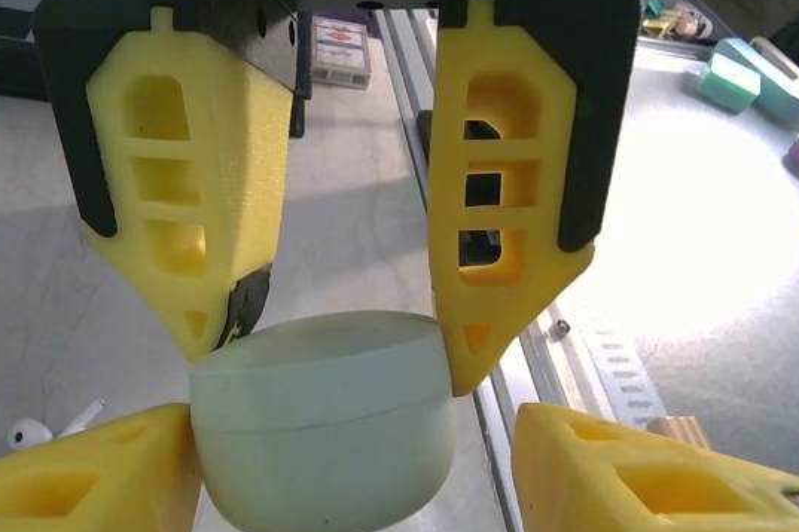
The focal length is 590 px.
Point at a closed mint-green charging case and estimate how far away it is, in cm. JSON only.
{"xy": [325, 440], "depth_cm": 7.6}
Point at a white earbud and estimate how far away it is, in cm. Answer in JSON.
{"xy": [31, 430], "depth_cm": 28.4}
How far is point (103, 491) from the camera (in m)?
0.065
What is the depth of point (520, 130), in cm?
8.7
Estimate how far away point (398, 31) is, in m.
0.655
